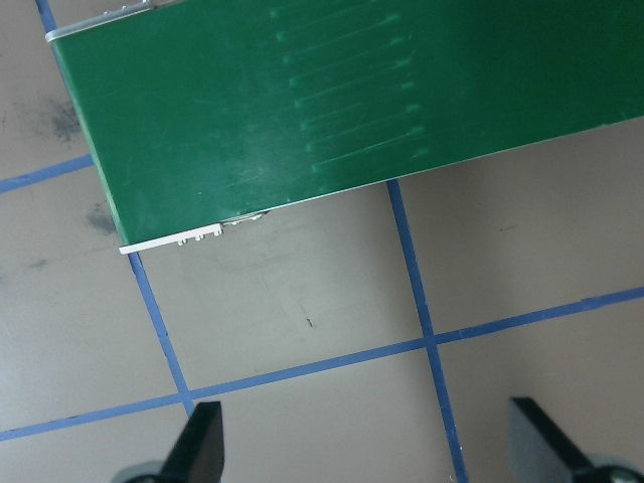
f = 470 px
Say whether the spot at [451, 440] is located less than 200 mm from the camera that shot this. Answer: No
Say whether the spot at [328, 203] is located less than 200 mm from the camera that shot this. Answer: No
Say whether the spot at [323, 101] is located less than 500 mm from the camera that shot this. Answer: Yes
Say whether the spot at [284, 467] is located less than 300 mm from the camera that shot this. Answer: No
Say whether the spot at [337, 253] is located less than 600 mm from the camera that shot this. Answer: Yes
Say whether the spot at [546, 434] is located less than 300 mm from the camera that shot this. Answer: Yes
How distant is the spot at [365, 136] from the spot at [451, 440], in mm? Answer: 310 mm
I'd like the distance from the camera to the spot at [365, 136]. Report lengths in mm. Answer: 320 mm
